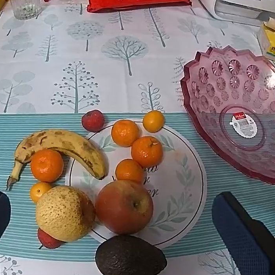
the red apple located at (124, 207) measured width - 6.8 cm
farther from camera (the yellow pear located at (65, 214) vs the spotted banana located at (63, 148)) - the spotted banana
